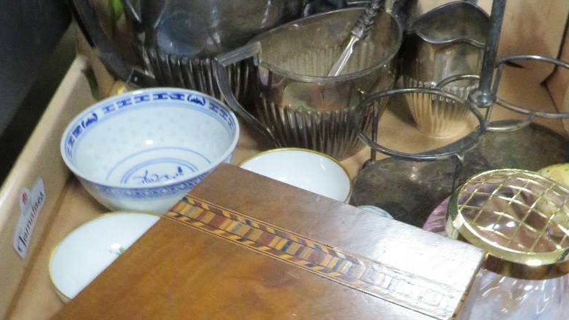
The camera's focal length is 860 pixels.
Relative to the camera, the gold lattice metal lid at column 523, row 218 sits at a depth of 53.6 cm.
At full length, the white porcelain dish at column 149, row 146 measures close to 13.9 cm.
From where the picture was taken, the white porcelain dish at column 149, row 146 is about 68.8 cm away.
